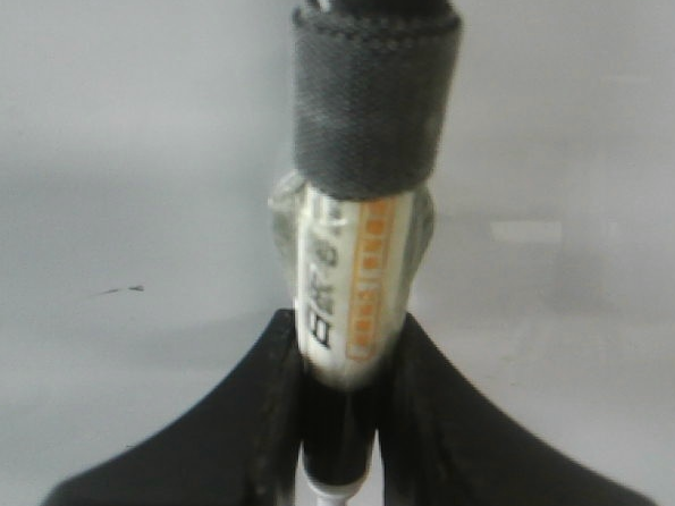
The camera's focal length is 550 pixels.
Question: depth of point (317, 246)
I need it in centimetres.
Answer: 8.5 cm

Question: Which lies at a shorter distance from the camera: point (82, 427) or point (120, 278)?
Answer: point (120, 278)

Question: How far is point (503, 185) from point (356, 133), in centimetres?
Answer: 4.7 cm

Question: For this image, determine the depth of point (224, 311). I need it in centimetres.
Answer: 12.8 cm

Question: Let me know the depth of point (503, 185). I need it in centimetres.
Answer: 10.6 cm

